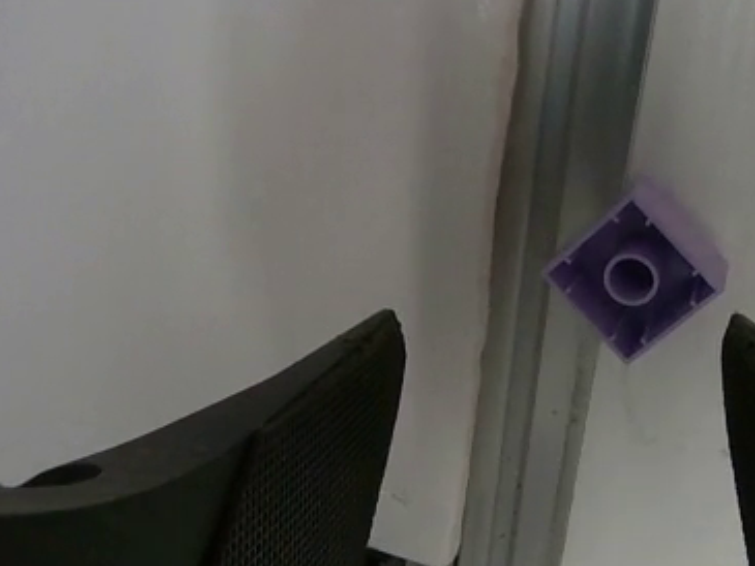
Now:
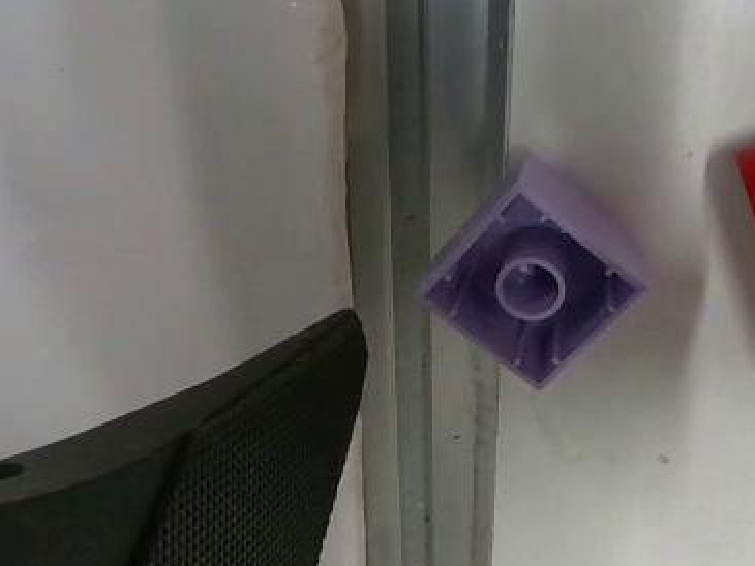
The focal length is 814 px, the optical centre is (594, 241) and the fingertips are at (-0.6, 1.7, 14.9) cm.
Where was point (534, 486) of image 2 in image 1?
[613, 462]
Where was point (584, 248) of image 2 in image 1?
[677, 251]
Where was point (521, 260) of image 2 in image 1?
[627, 255]
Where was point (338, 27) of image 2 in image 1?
[512, 62]
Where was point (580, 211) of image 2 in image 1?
[678, 223]
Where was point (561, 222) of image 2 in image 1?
[661, 228]
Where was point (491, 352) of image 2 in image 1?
[593, 327]
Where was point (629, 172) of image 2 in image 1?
[724, 201]
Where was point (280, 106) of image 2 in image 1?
[459, 117]
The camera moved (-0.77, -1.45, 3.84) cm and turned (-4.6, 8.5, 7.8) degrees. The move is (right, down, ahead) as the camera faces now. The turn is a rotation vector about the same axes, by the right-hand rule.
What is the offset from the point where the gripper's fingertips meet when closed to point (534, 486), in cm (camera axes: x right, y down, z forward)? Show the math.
Same point in image 1: (613, 462)
Lens distortion: small
Corrected for the turn = (613, 462) rotated by (4.6, -8.5, -7.8) degrees = (518, 398)
Shift in y = 398 - 486 = -88 px
Pixels from centre = 398 - 241 = 157 px
Depth = (focal length · move down - pixels from centre · move ahead) / shift = (814 · (-1.45) - 157 · 3.84) / (-88) = (-1180.3 - 602.88) / (-88) = -1783.18 / (-88) = 20.3 cm
Right of the camera = (x - centre x) · depth / focal length = (534 - 594) · 20.3 / 814 = -1.5 cm
Down from the camera = (y - centre y) · depth / focal length = (486 - 241) · 20.3 / 814 = 6.1 cm
Offset = (right, down, depth) - fingertips = (-1.5, 6.1, 20.3) - (-0.6, 1.7, 14.9) = (-0.9, 4.4, 5.4) cm
Would the fingertips close on that exact spot? no
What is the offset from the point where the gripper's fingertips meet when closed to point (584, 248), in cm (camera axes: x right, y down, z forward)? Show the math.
Same point in image 1: (677, 251)
Lens distortion: small
Corrected for the turn = (677, 251) rotated by (4.6, -8.5, -7.8) degrees = (552, 183)
Shift in y = 183 - 248 = -65 px
Pixels from centre = 183 - 241 = -58 px
Depth = (focal length · move down - pixels from centre · move ahead) / shift = (814 · (-1.45) - (-58) · 3.84) / (-65) = (-1180.3 - (-222.72)) / (-65) = -957.58 / (-65) = 14.7 cm
Right of the camera = (x - centre x) · depth / focal length = (584 - 594) · 14.7 / 814 = -0.2 cm
Down from the camera = (y - centre y) · depth / focal length = (248 - 241) · 14.7 / 814 = 0.1 cm
Offset = (right, down, depth) - fingertips = (-0.2, 0.1, 14.7) - (-0.6, 1.7, 14.9) = (0.4, -1.6, -0.2) cm
Would the fingertips close on that exact spot? maybe
